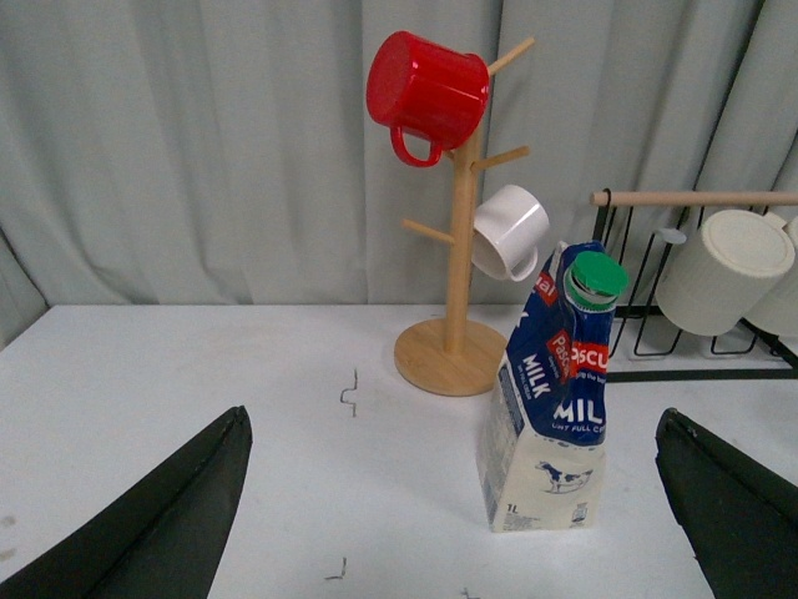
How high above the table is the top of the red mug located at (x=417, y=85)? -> Around 31.0cm.
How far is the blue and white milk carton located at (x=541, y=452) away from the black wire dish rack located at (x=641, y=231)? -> Around 35.0cm.
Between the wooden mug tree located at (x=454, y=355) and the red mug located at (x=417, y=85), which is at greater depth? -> The wooden mug tree.
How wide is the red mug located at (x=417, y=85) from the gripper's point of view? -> Around 9.1cm.
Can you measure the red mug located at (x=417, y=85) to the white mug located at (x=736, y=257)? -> Around 30.2cm.
